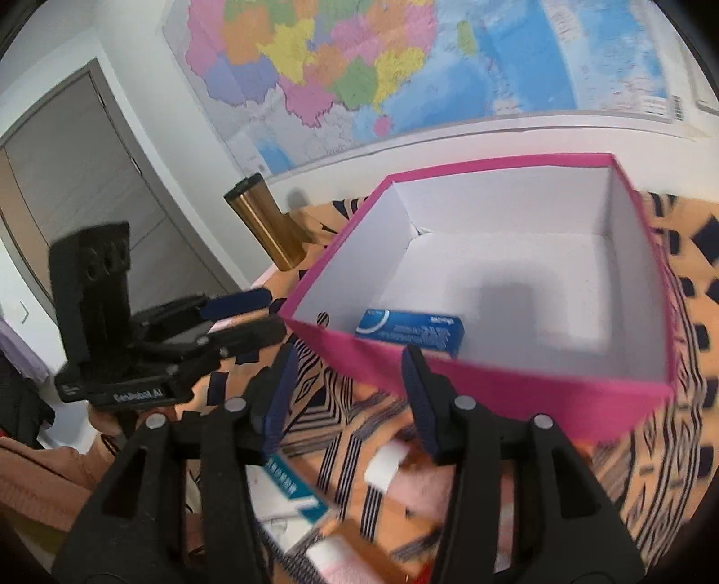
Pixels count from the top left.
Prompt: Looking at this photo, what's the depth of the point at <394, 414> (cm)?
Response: It's about 22.5 cm away.

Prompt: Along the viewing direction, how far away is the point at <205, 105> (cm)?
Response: Its depth is about 55.8 cm.

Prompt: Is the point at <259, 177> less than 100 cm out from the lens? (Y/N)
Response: Y

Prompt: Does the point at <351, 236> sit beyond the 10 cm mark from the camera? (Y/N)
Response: Y

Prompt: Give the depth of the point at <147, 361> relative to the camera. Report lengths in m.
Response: About 0.123 m.

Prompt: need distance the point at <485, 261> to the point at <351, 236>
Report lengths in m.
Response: Approximately 0.161 m.

